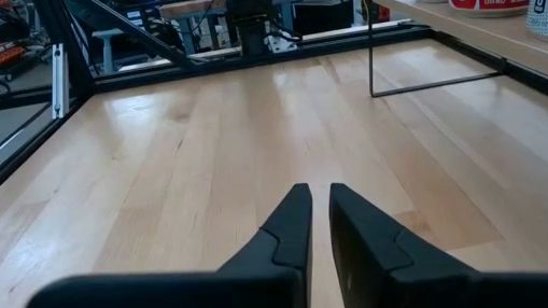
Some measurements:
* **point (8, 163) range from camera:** 19 in
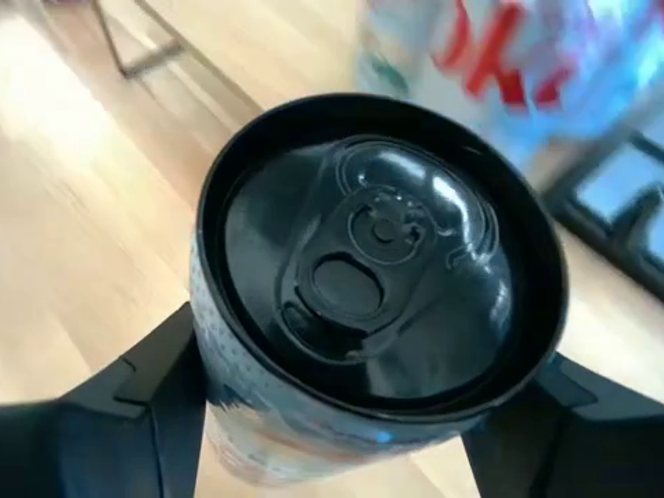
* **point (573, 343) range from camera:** 14 in
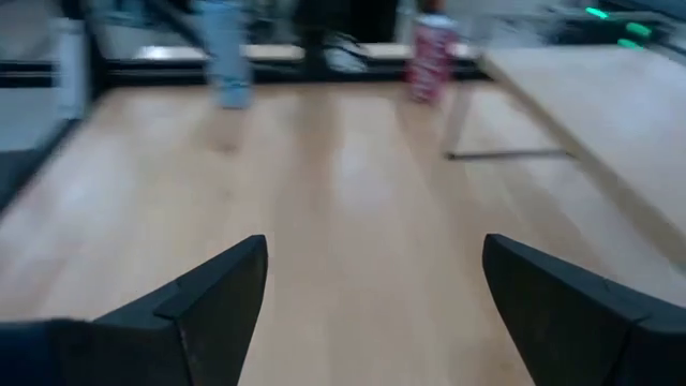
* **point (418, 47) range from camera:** 21 in
